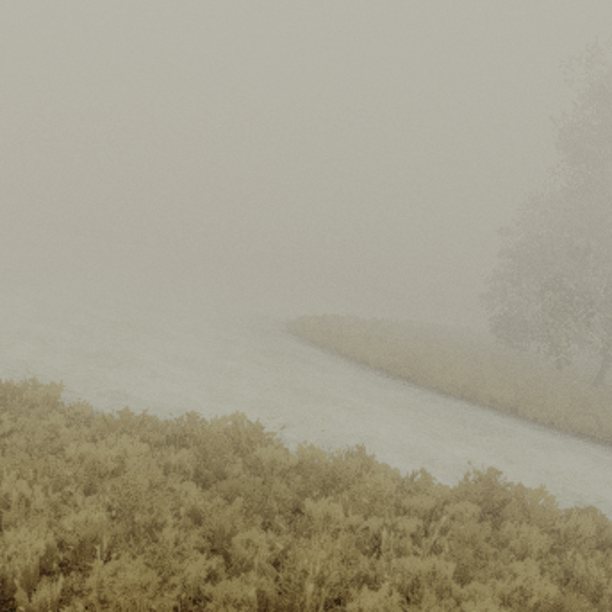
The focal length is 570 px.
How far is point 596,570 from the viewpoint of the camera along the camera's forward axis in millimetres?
6088

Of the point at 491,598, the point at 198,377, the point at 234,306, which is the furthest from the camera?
the point at 234,306

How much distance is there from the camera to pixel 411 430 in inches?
551

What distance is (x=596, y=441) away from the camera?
16788 millimetres

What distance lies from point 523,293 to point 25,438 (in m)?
27.4

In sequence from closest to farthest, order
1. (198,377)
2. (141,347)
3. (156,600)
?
(156,600) → (198,377) → (141,347)

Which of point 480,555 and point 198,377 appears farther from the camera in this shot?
point 198,377

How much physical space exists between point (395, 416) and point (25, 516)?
36.2ft

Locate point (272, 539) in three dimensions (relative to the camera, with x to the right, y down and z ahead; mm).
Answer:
(-388, 2666, 6113)

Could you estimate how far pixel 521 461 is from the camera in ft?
43.5

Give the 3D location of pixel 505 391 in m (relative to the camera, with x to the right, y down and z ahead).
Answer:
(6.68, 2.96, 18.76)

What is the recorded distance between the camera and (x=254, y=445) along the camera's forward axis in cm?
856

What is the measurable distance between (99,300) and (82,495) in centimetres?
1940

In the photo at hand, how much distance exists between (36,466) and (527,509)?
696 cm

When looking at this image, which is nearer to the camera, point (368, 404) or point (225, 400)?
point (225, 400)

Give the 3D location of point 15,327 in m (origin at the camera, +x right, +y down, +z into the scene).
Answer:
(-8.15, 0.73, 16.28)

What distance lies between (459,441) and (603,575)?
7940mm

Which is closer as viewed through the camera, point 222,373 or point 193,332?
point 222,373

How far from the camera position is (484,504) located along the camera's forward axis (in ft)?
28.6

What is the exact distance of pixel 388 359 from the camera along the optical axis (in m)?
21.7

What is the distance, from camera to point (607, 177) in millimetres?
29442
